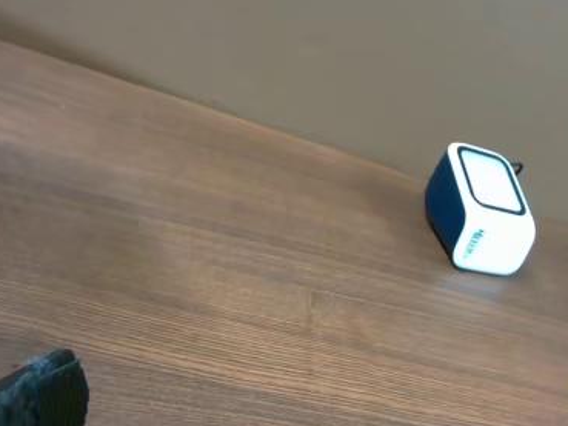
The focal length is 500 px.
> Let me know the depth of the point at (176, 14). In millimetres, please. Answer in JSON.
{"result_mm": 556}
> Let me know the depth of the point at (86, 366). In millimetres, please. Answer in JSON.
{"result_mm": 282}
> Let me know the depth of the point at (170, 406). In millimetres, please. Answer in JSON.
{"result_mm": 276}
